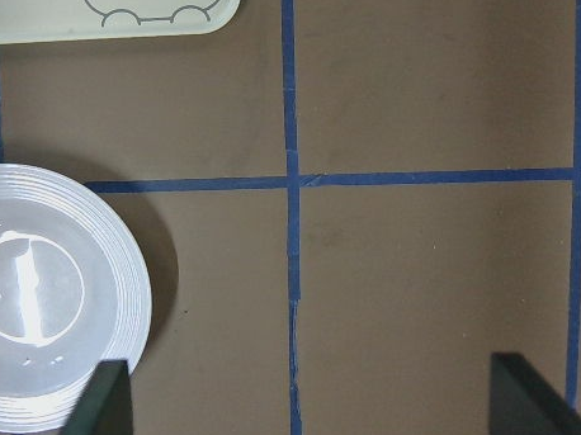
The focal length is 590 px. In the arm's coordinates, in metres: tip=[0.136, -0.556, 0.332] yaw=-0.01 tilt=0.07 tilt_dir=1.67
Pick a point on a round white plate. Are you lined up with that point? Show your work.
Round white plate: pixel (10, 284)
Where the gripper would land: (282, 211)
Error right in the image ≈ -0.231 m
Error up in the image ≈ -0.057 m
Image right, in the arm's axes = (cos(yaw), sin(yaw)) = (cos(-0.01), sin(-0.01)) = (1.000, -0.010)
Image up, in the arm's axes = (-sin(yaw), cos(yaw)) = (0.010, 1.000)
Move = error right × image right + error up × image up = -0.231 × (1.000, -0.010) + (-0.057) × (0.010, 1.000) = (-0.232, -0.055) m
New position = tip + move = (0.136, -0.556) + (-0.232, -0.055) = (-0.096, -0.611) m
Distance to move = √((-0.232)² + (-0.055)²) = 0.238 m
Lined up (within 0.02 m)? 0.238 ≥ 0.02, so no
